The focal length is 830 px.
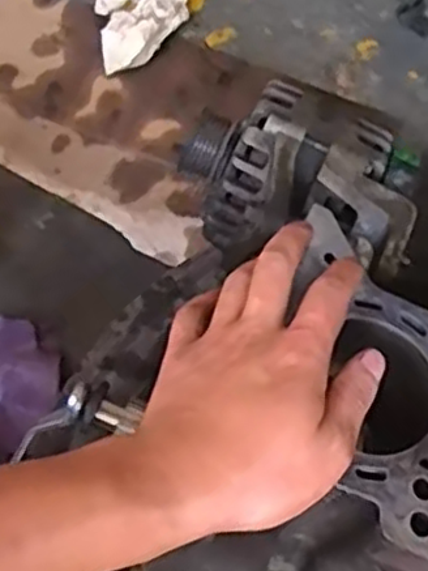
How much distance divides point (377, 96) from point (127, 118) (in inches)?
11.38

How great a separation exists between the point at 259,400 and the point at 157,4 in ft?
2.360

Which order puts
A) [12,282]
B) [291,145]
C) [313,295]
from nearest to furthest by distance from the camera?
[313,295], [291,145], [12,282]

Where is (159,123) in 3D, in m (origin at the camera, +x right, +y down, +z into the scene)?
(-0.060, -0.179, 0.922)

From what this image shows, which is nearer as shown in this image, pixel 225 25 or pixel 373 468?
pixel 373 468

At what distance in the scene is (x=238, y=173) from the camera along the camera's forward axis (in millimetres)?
568

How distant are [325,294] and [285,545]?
17.5 centimetres

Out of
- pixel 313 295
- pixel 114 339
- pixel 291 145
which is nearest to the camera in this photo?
pixel 313 295

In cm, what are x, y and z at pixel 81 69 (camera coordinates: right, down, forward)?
(-15.1, -24.5, 95.3)

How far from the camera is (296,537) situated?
487mm

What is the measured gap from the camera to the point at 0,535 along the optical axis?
0.969ft

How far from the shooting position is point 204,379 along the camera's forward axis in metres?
0.375

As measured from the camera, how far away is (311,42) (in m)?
0.990

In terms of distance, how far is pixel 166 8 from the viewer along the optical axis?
38.12 inches

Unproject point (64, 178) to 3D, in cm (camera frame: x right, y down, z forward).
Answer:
(-16.3, -11.6, 90.6)

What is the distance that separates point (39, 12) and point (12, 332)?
1.344ft

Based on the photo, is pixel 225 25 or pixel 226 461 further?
pixel 225 25

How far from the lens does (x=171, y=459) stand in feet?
1.110

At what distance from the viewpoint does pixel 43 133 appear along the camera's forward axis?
3.038ft

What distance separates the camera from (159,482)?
0.330 m

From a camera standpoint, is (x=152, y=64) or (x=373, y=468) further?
(x=152, y=64)

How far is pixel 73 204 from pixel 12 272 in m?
0.101

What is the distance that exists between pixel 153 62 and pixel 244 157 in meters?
0.429
